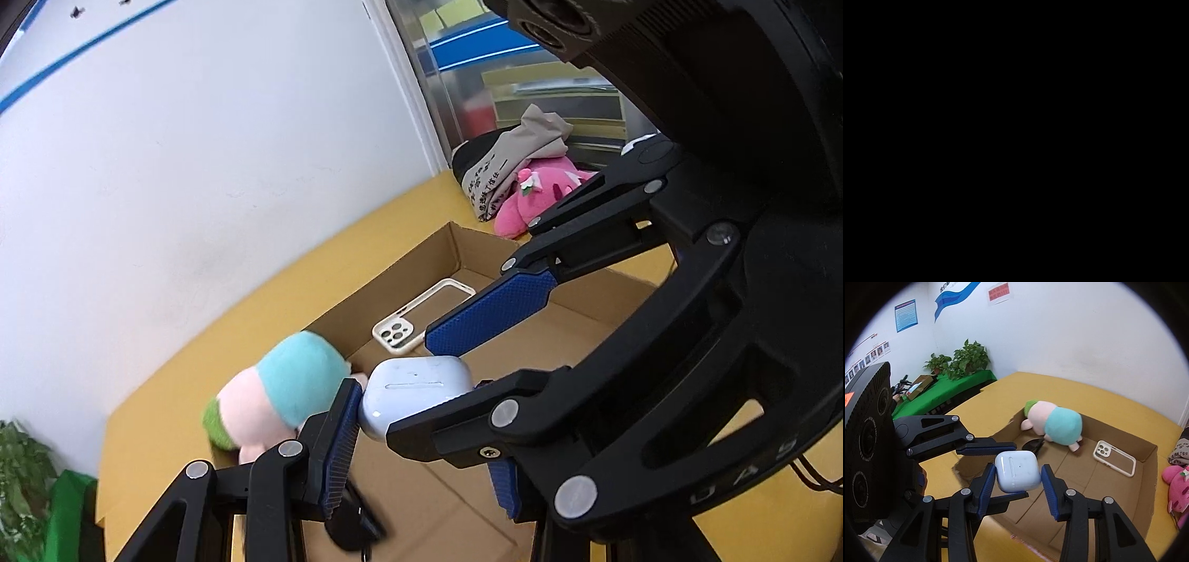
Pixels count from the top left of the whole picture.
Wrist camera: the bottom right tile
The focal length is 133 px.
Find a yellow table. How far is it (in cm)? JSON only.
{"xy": [995, 403], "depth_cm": 63.9}
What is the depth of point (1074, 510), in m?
0.061
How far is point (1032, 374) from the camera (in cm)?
90.9
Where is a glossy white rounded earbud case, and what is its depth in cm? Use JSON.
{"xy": [1018, 470], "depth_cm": 11.3}
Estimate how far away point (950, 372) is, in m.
1.101
